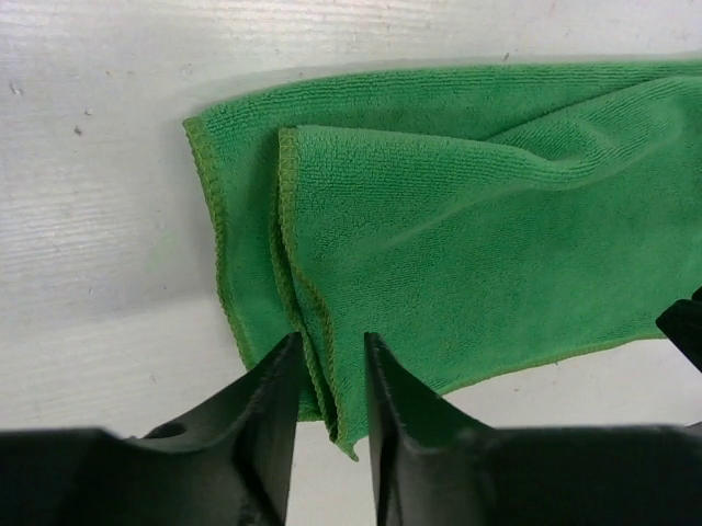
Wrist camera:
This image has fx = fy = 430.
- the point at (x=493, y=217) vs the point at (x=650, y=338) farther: the point at (x=650, y=338)
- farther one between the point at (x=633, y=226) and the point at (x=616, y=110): the point at (x=633, y=226)
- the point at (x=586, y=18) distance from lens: 18.1 cm
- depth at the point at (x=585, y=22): 18.1 cm
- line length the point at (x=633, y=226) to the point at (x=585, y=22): 10.9 cm
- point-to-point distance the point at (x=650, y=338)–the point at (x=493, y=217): 17.7 cm
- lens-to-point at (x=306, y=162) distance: 13.6 cm
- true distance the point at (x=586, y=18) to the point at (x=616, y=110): 4.1 cm
